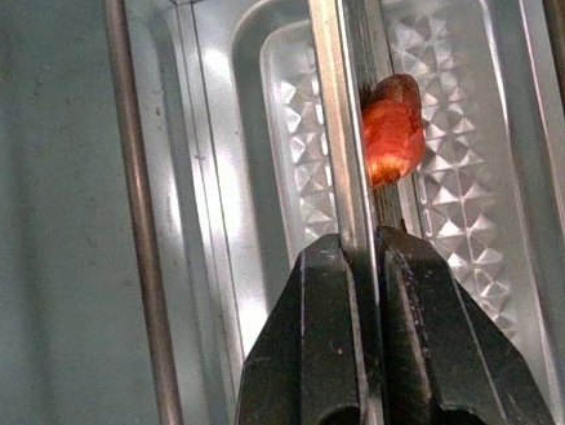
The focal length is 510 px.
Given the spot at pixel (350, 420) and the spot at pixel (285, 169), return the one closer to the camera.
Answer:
the spot at pixel (350, 420)
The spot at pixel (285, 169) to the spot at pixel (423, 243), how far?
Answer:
about 23.9 cm
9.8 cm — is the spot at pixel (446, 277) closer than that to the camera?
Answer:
yes
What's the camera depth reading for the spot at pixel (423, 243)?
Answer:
about 8.3 cm
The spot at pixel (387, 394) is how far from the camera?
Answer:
about 7.1 cm
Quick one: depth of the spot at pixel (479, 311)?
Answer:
about 7.0 cm
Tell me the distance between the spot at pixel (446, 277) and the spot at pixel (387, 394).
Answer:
about 1.9 cm
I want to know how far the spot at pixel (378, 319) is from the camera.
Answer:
about 7.5 cm
